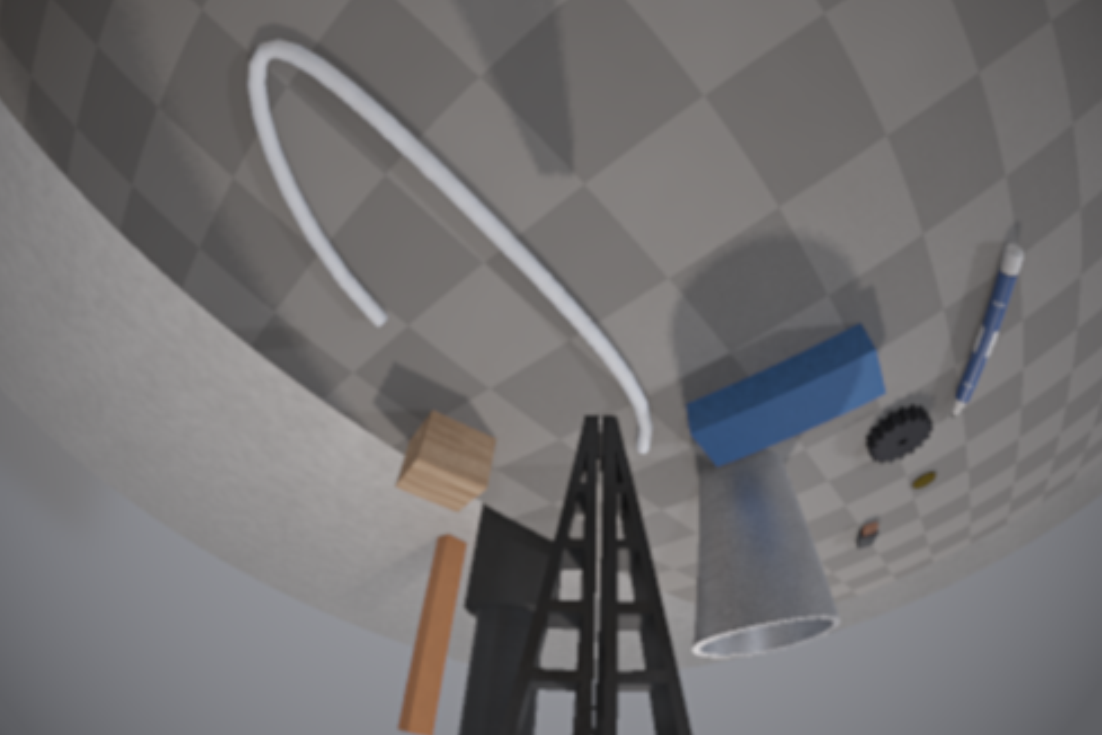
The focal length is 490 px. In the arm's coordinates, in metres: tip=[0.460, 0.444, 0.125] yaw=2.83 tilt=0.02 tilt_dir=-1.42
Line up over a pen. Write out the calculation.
Pen: pixel (990, 325)
Going straight down, the gripper lands at: (599, 318)
Gap right in the image ~ 0.190 m
Gap up in the image ~ 0.012 m
Image right, in the arm's axes = (cos(yaw), sin(yaw)) = (cos(2.83), sin(2.83)) = (-0.952, 0.307)
Image up, in the arm's axes = (-sin(yaw), cos(yaw)) = (-0.307, -0.952)
Move = gap right * image right + gap up * image up = 0.190 * (-0.952, 0.307) + 0.012 * (-0.307, -0.952) = (-0.185, 0.047) m
New position = tip + move = (0.460, 0.444) + (-0.185, 0.047) = (0.275, 0.491) m
Length of the move = sqrt((-0.185)**2 + 0.047**2) = 0.191 m
Lined up to begin with (within 0.02 m)? 0.191 >= 0.02, so no
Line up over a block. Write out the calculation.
Block: pixel (787, 397)
Going straight down, the gripper lands at: (599, 318)
Gap right in the image ~ 0.081 m
Gap up in the image ~ -0.024 m
Image right, in the arm's axes = (cos(yaw), sin(yaw)) = (cos(2.83), sin(2.83)) = (-0.952, 0.307)
Image up, in the arm's axes = (-sin(yaw), cos(yaw)) = (-0.307, -0.952)
Move = gap right * image right + gap up * image up = 0.081 * (-0.952, 0.307) + (-0.024) * (-0.307, -0.952) = (-0.070, 0.048) m
New position = tip + move = (0.460, 0.444) + (-0.070, 0.048) = (0.390, 0.492) m
Length of the move = sqrt((-0.070)**2 + 0.048**2) = 0.085 m
Lined up to begin with (within 0.02 m)? 0.085 >= 0.02, so no
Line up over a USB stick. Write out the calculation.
USB stick: pixel (866, 535)
Going straight down, the gripper lands at: (599, 318)
Gap right in the image ~ 0.227 m
Gap up in the image ~ -0.198 m
Image right, in the arm's axes = (cos(yaw), sin(yaw)) = (cos(2.83), sin(2.83)) = (-0.952, 0.307)
Image up, in the arm's axes = (-sin(yaw), cos(yaw)) = (-0.307, -0.952)
Move = gap right * image right + gap up * image up = 0.227 * (-0.952, 0.307) + (-0.198) * (-0.307, -0.952) = (-0.155, 0.258) m
New position = tip + move = (0.460, 0.444) + (-0.155, 0.258) = (0.305, 0.702) m
Length of the move = sqrt((-0.155)**2 + 0.258**2) = 0.301 m
Lined up to begin with (within 0.02 m)? 0.301 >= 0.02, so no
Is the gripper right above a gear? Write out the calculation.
Gear: pixel (898, 434)
Going straight down, the gripper lands at: (599, 318)
Gap right in the image ~ 0.169 m
Gap up in the image ~ -0.063 m
Image right, in the arm's axes = (cos(yaw), sin(yaw)) = (cos(2.83), sin(2.83)) = (-0.952, 0.307)
Image up, in the arm's axes = (-sin(yaw), cos(yaw)) = (-0.307, -0.952)
Move = gap right * image right + gap up * image up = 0.169 * (-0.952, 0.307) + (-0.063) * (-0.307, -0.952) = (-0.142, 0.112) m
New position = tip + move = (0.460, 0.444) + (-0.142, 0.112) = (0.318, 0.556) m
Length of the move = sqrt((-0.142)**2 + 0.112**2) = 0.181 m
Lined up (within 0.02 m)? 0.181 >= 0.02, so no
